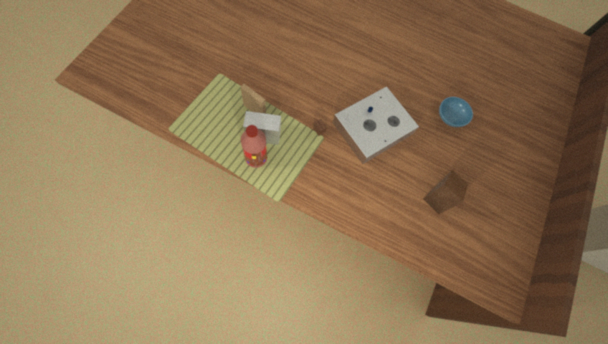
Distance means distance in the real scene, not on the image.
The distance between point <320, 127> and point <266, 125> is 17.3 cm.
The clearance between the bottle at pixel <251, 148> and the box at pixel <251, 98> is 9.4 cm.
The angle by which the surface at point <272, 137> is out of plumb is 0°.
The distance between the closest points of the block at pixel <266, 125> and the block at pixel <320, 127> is 10.4 cm.
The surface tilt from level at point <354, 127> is 0°.
